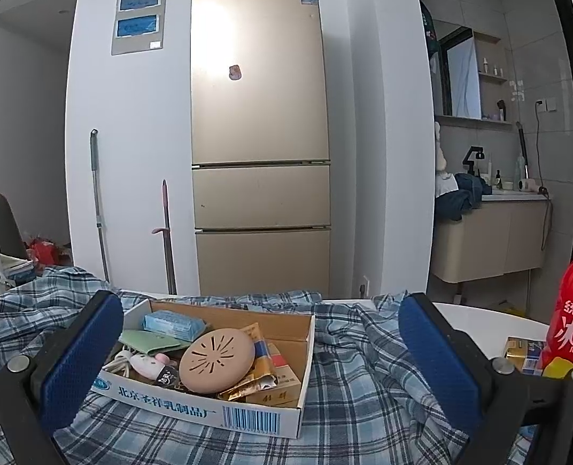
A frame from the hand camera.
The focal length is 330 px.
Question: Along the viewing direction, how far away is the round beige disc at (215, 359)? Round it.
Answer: 0.3 m

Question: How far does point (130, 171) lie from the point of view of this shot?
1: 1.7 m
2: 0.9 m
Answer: 1

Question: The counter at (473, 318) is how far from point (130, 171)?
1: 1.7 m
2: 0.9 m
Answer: 1

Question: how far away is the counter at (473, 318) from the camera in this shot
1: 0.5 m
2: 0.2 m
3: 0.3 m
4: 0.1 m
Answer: 1

